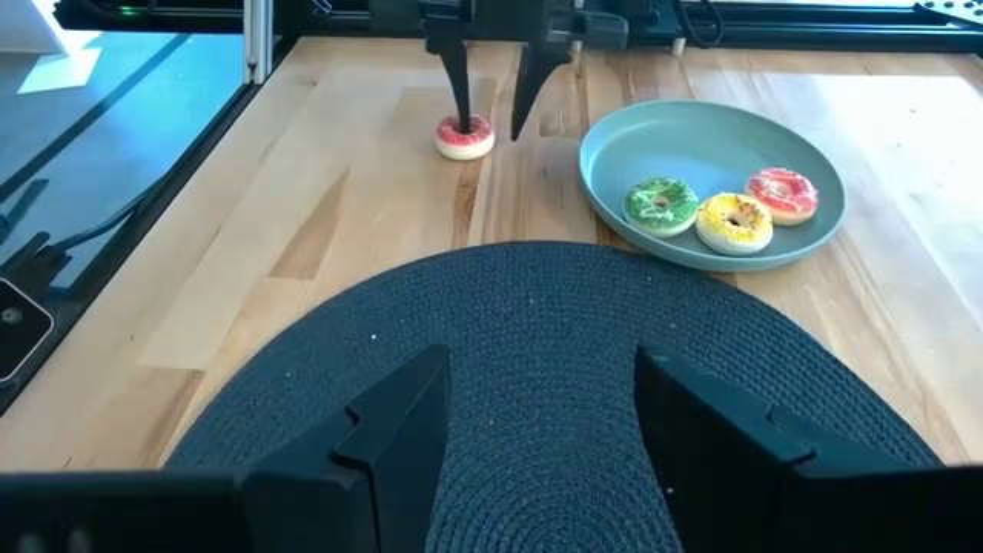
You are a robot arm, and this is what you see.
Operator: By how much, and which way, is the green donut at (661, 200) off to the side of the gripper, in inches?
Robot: Close to 3.8 inches to the right.
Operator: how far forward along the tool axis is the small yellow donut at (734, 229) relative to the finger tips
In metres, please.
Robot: That'd be 0.211 metres.
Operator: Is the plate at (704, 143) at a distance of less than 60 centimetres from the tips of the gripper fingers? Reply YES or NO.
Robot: YES.
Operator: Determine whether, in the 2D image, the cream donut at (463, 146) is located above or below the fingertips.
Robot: In the 2D image, the cream donut at (463, 146) is above the fingertips.
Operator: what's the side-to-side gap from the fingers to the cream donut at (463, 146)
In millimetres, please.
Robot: 41 millimetres to the left, approximately.
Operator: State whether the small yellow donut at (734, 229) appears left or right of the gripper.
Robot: Looks like right.
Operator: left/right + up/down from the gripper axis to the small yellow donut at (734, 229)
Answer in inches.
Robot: Shift 5.4 inches to the right and 1.0 inches down.
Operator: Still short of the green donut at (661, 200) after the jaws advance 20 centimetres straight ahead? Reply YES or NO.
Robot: YES.
